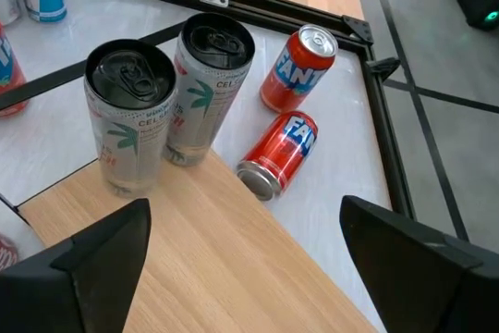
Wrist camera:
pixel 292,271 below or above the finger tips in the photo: Below.
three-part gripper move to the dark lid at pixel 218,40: Left by 1 cm, up by 6 cm, forward by 14 cm.
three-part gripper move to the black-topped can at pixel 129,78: Left by 6 cm, up by 4 cm, forward by 10 cm.
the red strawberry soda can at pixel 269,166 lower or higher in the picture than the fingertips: Higher.
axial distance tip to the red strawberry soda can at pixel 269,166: 23 cm.
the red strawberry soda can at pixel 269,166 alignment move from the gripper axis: Right by 5 cm, down by 7 cm.
